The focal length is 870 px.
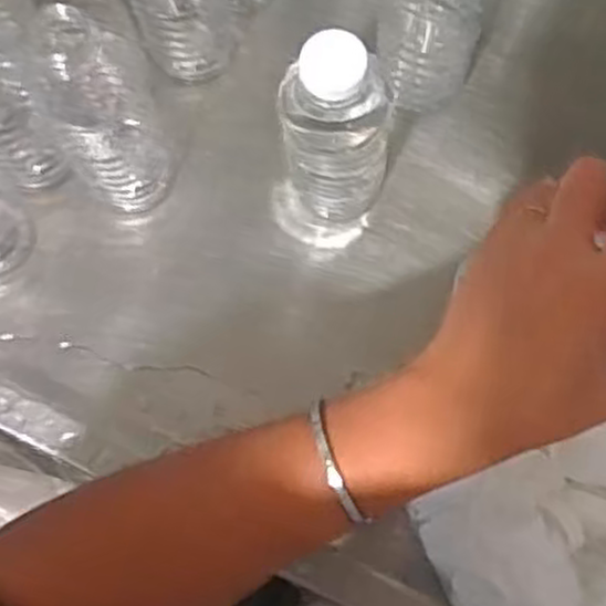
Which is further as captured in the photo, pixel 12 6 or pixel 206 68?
pixel 206 68

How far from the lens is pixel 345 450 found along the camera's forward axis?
35.7 cm

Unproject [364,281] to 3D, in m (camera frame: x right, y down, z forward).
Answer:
(0.039, -0.014, 0.545)

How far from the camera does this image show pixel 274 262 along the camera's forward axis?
54.1 cm

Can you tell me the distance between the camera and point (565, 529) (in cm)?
43.6

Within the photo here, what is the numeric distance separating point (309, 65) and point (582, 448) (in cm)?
23.9

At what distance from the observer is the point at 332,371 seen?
53.5 cm

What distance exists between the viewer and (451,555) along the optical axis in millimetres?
444

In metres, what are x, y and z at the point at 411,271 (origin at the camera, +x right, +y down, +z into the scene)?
(0.069, -0.020, 0.544)

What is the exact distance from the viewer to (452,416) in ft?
1.175

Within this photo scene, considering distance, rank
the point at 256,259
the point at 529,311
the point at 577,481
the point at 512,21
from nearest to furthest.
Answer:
1. the point at 529,311
2. the point at 577,481
3. the point at 256,259
4. the point at 512,21

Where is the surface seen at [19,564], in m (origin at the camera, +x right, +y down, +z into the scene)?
(-0.113, 0.104, 0.358)

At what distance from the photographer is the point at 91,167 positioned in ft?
1.746

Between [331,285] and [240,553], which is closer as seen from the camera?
[240,553]

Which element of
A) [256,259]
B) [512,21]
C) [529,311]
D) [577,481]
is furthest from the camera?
[512,21]

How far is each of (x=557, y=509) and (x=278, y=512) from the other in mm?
159

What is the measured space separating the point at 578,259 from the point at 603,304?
0.068 ft

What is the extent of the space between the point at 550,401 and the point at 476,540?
11.6 centimetres

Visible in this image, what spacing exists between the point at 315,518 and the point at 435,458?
0.055m

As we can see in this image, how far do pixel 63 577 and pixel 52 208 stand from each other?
0.269 m

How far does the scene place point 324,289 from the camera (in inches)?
21.36

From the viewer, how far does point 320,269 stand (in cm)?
54.4

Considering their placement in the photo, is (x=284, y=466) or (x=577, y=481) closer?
(x=284, y=466)
